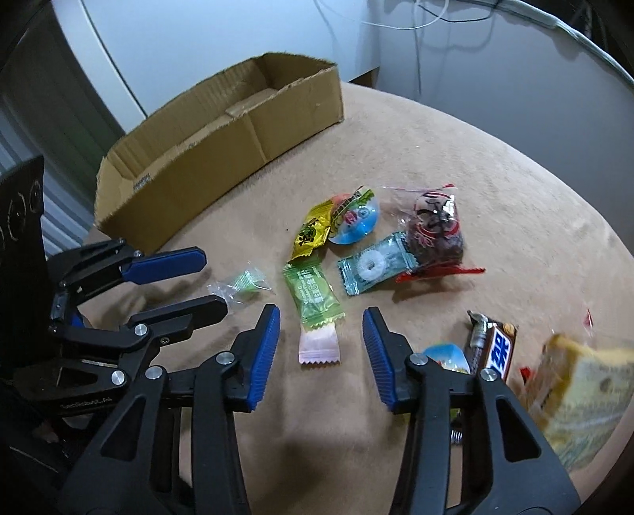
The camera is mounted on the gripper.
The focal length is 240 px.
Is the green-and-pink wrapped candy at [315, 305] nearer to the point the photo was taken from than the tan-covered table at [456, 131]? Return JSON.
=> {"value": true}
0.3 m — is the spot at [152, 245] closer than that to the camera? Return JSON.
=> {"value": true}
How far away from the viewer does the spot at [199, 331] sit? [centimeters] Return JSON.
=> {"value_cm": 14.7}
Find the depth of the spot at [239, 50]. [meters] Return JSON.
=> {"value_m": 0.296}
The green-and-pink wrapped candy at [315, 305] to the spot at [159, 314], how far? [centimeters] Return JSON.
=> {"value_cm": 8.6}
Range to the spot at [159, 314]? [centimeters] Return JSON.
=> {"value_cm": 9.9}
